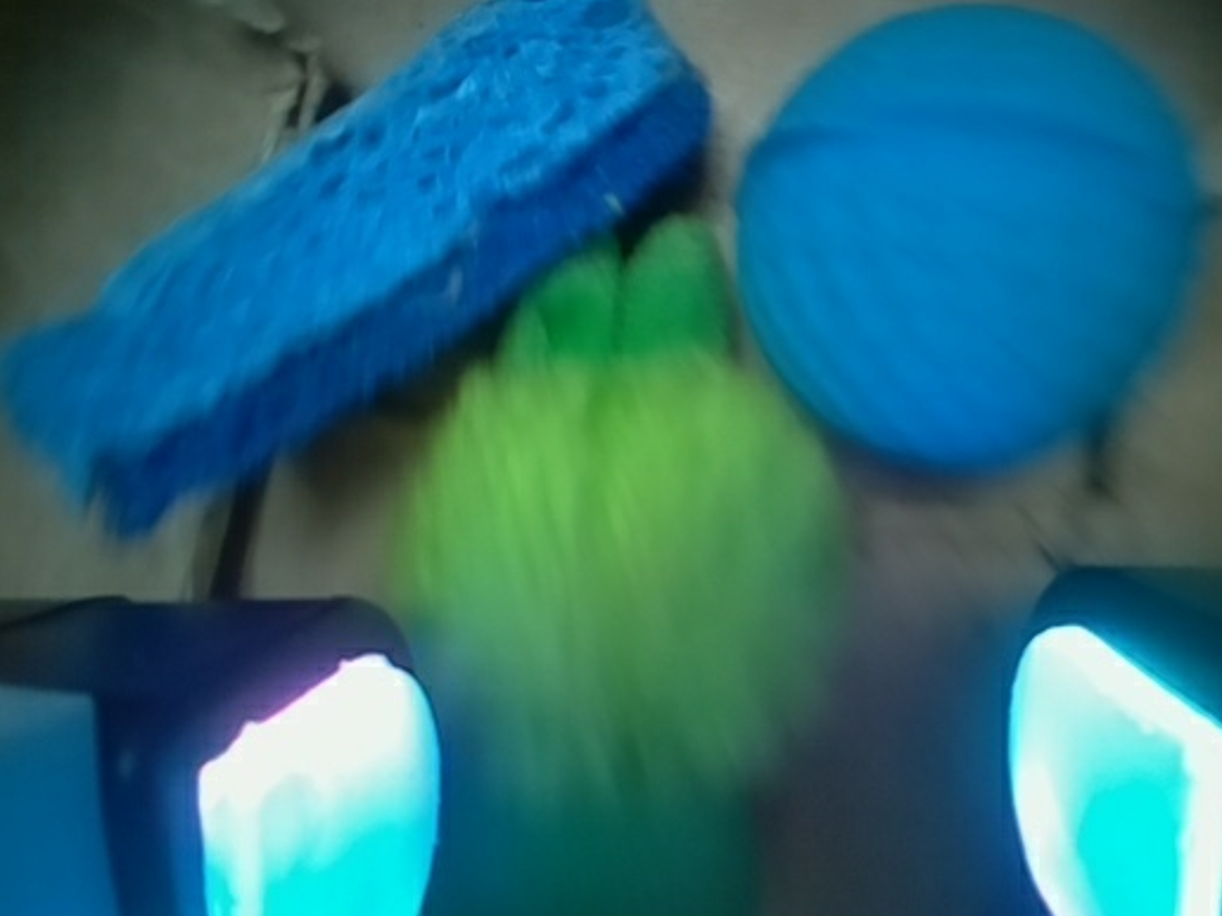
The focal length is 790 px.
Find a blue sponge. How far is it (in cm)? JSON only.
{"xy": [259, 321], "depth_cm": 6.8}
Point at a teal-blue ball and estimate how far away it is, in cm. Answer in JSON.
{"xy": [971, 210], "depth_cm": 5.8}
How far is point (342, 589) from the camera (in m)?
0.095
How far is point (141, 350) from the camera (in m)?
0.067
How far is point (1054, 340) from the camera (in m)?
0.059
